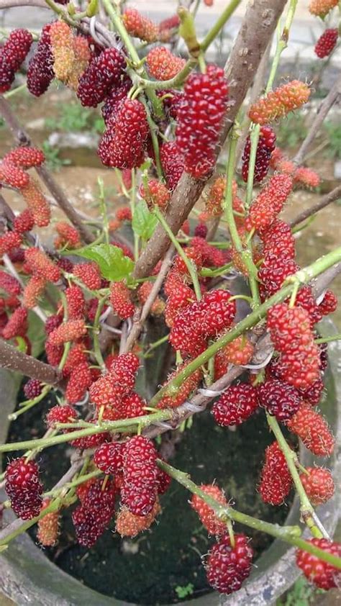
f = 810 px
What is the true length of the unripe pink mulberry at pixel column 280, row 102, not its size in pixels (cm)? About 2.6cm
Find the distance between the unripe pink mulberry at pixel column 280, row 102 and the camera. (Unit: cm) About 32.1cm
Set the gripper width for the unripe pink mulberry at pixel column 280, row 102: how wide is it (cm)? About 1.1cm
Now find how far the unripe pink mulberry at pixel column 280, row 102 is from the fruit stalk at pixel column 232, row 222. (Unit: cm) About 5.3cm
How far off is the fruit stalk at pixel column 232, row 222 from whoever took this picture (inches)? About 13.5in
